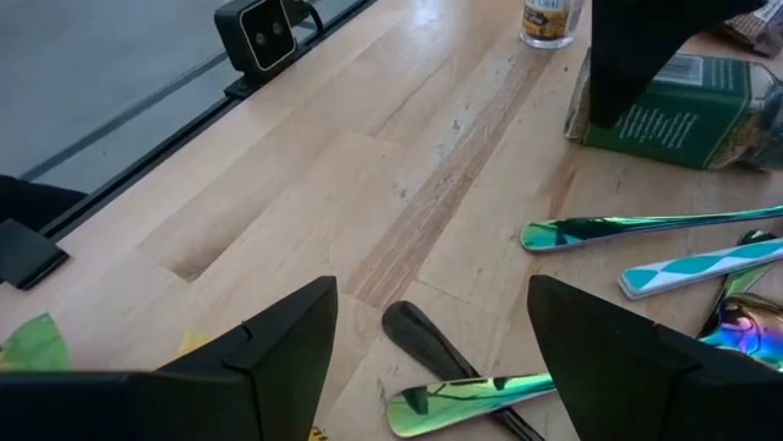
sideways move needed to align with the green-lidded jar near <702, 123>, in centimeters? right 14.3
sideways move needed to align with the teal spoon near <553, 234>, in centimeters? right 6.4
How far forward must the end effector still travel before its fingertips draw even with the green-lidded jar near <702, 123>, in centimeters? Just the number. 10.4
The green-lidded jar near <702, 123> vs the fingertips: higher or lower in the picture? higher
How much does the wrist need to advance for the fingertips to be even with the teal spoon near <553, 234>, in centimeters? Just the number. 7.5
